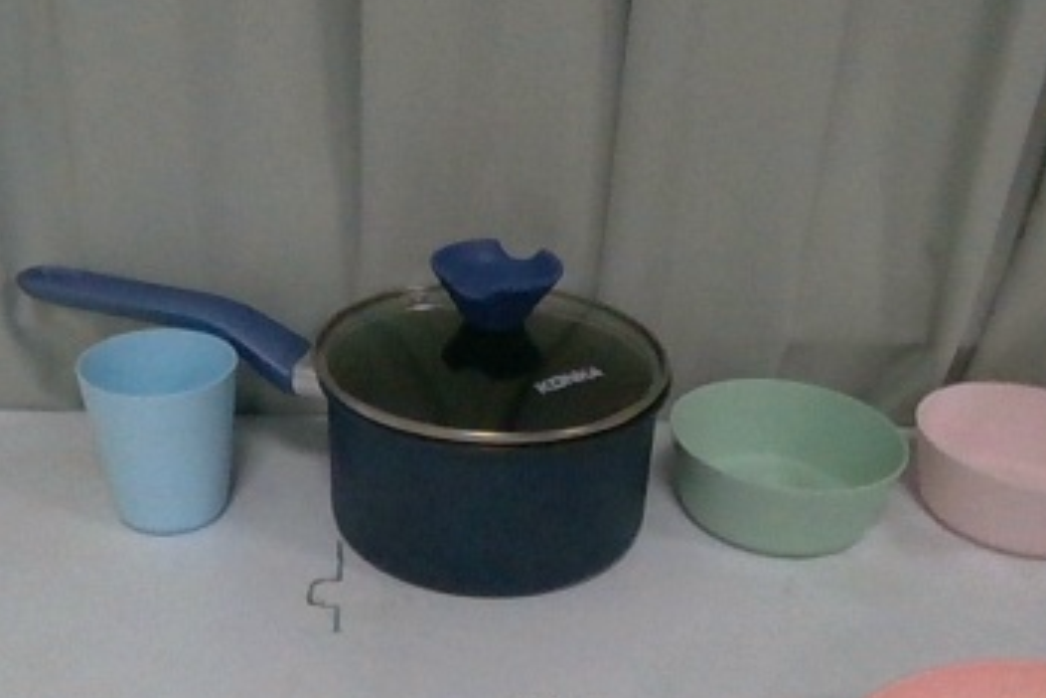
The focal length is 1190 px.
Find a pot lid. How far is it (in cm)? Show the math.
Position in the image: (579, 371)
Edges: (314, 363), (665, 371)
Apparent size = √((665 - 314)² + (371 - 363)²) = 351 px
Actual size ≈ 16.5 cm
Distance from the camera = focal length · actual size / apparent size = 1190 · 16.5 / 351 = 55.9 cm
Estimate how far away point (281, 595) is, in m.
0.559
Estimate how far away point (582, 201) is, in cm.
60.7
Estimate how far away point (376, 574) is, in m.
0.579
